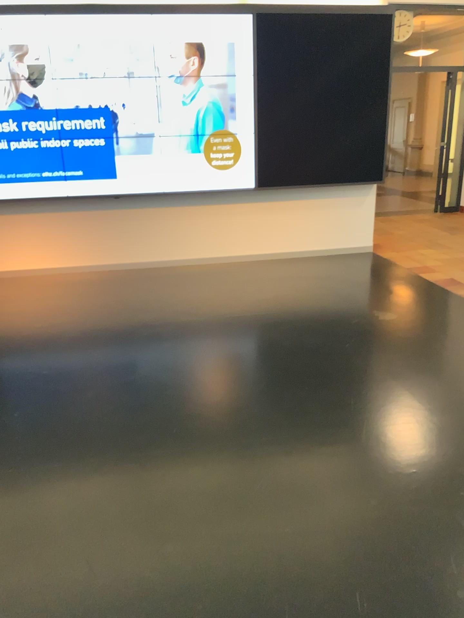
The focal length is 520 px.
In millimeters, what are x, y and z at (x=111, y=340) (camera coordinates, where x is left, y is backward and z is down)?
(923, -3992, 295)

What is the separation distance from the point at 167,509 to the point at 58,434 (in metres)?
0.88

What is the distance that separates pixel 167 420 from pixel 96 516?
30.4 inches

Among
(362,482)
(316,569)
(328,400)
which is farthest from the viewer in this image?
(328,400)

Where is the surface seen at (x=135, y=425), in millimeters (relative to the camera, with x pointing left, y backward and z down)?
(521, -2822, 669)

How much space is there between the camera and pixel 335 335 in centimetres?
397

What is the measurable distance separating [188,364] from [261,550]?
1.71m

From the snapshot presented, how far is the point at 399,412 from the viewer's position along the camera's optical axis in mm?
2883

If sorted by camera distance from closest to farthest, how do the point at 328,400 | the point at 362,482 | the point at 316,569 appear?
the point at 316,569, the point at 362,482, the point at 328,400

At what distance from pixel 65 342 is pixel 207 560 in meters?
2.45

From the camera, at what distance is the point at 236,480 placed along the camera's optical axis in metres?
2.36

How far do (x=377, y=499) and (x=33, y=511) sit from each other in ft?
4.79

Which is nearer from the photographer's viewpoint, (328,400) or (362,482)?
(362,482)

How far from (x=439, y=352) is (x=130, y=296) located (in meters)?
2.80

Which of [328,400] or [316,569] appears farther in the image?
[328,400]

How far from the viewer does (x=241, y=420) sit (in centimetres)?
285

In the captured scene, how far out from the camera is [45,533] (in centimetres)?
208

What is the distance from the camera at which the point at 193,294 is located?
497 centimetres

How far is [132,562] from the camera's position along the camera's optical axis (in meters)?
1.92

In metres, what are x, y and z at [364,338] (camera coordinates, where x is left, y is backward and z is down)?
(-1.01, -3.92, 0.27)

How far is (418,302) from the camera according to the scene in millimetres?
4688

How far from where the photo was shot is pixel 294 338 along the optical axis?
394 centimetres
